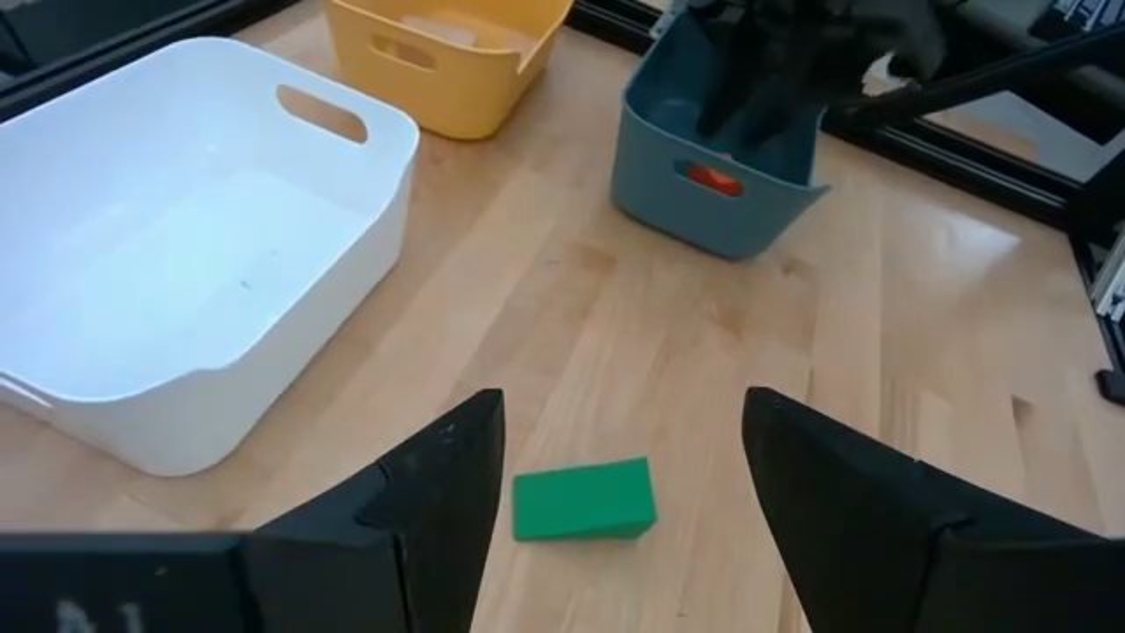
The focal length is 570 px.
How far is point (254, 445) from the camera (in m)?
0.254
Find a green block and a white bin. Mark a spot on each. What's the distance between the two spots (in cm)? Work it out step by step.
Green block: at (584, 502), depth ≈ 25.8 cm
White bin: at (176, 264), depth ≈ 29.8 cm
Difference across the image ≈ 24.1 cm
Depth difference = 29.8 − 25.8 = 4.0 cm
Distance = √(difference across the image² + depth difference²) = √(24.1² + 4.0²) = 24.4 cm
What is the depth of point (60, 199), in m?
0.260
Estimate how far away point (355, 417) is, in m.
0.273
